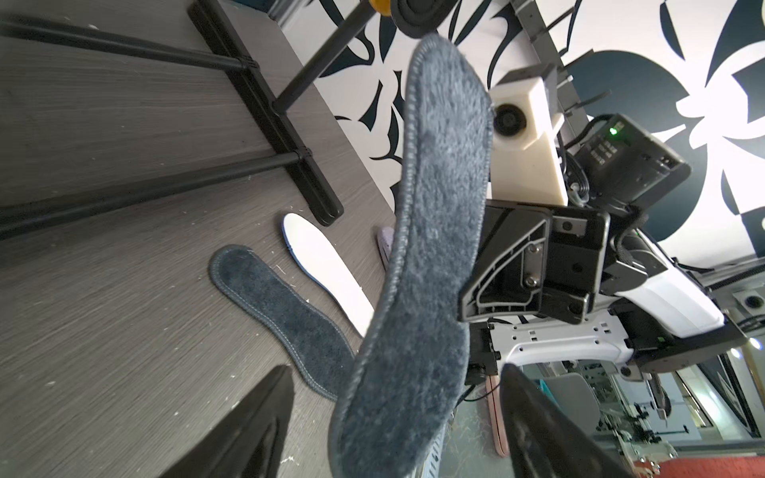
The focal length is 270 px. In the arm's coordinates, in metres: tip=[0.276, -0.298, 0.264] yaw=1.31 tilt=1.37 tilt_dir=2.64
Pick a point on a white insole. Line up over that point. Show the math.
White insole: pixel (317, 257)
Where the gripper would land: (151, 455)
Error right in the image ≈ 0.093 m
Error up in the image ≈ 0.236 m
Image right, in the arm's axes = (cos(yaw), sin(yaw)) = (cos(1.31), sin(1.31)) = (0.258, 0.966)
Image up, in the arm's axes = (-sin(yaw), cos(yaw)) = (-0.966, 0.258)
Move = error right · image right + error up · image up = 0.093 · (0.258, 0.966) + 0.236 · (-0.966, 0.258) = (-0.204, 0.151) m
Target = tip + move = (0.276, -0.298) + (-0.204, 0.151) = (0.072, -0.147) m
Length of the move = √((-0.204)² + 0.151²) = 0.254 m
Already lined up (within 0.02 m)? 0.254 ≥ 0.02, so no
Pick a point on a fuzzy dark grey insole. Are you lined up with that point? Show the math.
Fuzzy dark grey insole: pixel (245, 279)
Where the gripper would land: (151, 455)
Error right in the image ≈ 0.009 m
Error up in the image ≈ 0.153 m
Image right, in the arm's axes = (cos(yaw), sin(yaw)) = (cos(1.31), sin(1.31)) = (0.258, 0.966)
Image up, in the arm's axes = (-sin(yaw), cos(yaw)) = (-0.966, 0.258)
Move = error right · image right + error up · image up = 0.009 · (0.258, 0.966) + 0.153 · (-0.966, 0.258) = (-0.145, 0.048) m
Target = tip + move = (0.276, -0.298) + (-0.145, 0.048) = (0.131, -0.250) m
Length of the move = √((-0.145)² + 0.048²) = 0.153 m
Lined up (within 0.02 m)? 0.153 ≥ 0.02, so no
